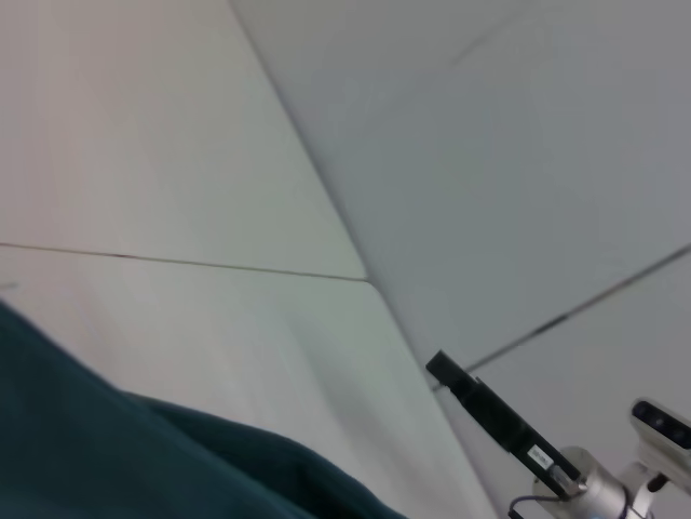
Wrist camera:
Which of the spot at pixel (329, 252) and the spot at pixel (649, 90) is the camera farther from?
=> the spot at pixel (329, 252)
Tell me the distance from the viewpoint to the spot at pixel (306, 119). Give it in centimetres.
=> 98.7cm
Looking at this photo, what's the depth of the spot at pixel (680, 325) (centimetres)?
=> 72.4cm
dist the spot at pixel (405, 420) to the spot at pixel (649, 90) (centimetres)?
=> 46.6cm
